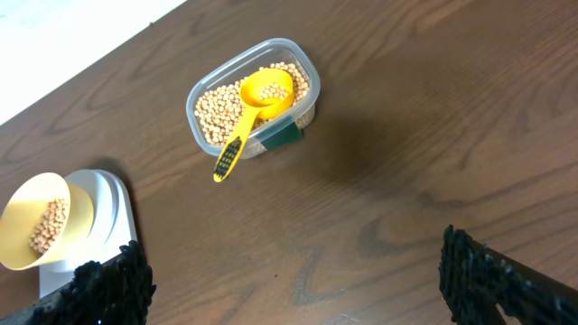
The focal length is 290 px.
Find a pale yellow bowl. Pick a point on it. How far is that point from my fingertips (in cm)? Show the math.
Where the fingertips would meet: at (285, 268), depth ≈ 9.5 cm
Pale yellow bowl: at (47, 188), depth ≈ 39.3 cm
Ahead = object depth - fingertip depth = 39.3 - 9.5 = 29.8 cm
Right of the fingertips ≈ -32.4 cm
Down from the fingertips ≈ 0.2 cm
Straight-line distance = √(ahead² + right² + down²) = √(29.8² + (-32.4)² + 0.2²) = 44.0 cm
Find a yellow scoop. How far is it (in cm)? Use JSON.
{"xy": [264, 108], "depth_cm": 32.6}
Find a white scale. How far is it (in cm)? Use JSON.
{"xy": [113, 231], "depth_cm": 38.9}
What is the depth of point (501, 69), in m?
0.337
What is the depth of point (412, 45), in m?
0.383
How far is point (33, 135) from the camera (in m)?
0.557
